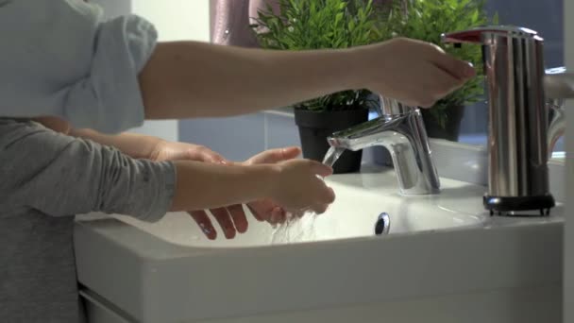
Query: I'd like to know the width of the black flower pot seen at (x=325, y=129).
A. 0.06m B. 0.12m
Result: B. 0.12m
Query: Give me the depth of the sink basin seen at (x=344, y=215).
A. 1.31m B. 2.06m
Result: B. 2.06m
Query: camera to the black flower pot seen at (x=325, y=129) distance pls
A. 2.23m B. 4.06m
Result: A. 2.23m
